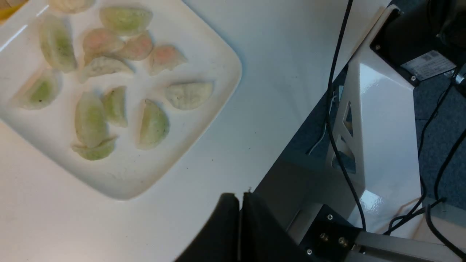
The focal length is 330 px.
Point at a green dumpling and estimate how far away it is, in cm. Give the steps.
Pixel: (126, 20)
Edges: (101, 20), (149, 22)
Size in pixels = √((149 - 101)² + (22 - 20)²) = 48 px
Physical size ≈ 5.4 cm
Depth = focal length × physical size / size in pixels = 330 × 5.4 / 48 = 37.1 cm
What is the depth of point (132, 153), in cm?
37.9
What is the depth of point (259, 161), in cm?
42.3
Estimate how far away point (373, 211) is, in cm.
54.7
